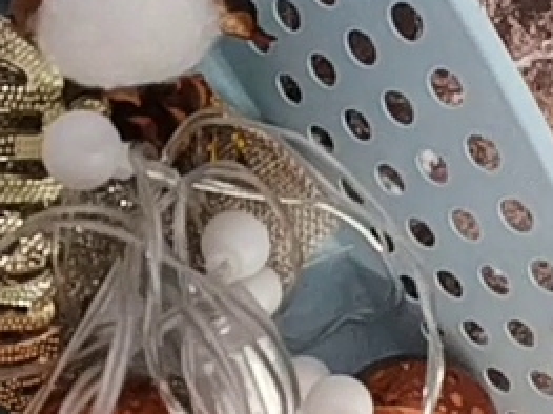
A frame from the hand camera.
- I need to know which is nearer the camera, the spot at pixel x=167, y=26 or the spot at pixel x=438, y=230. Tell me briefly.
- The spot at pixel x=167, y=26 is closer.
- camera to the spot at pixel x=36, y=78 distance pls
Tell me briefly.
- About 0.135 m.
- Tell me the distance from the viewpoint to the spot at pixel x=47, y=309. Tell me briefly.
- That's 0.143 m.
- What distance separates the spot at pixel x=425, y=236 from the camera? Tell me briefly.
- It's 0.169 m away.
- If I'm looking through this camera, how far away is the spot at pixel x=478, y=122? Tell me briefly.
- Estimated at 0.137 m.
- distance from camera to the spot at pixel x=406, y=133? Tell me briefly.
- 0.153 m or so.
- how far away is the spot at pixel x=167, y=26 from the spot at pixel x=478, y=122
Tell me briefly.
- Just about 0.062 m.
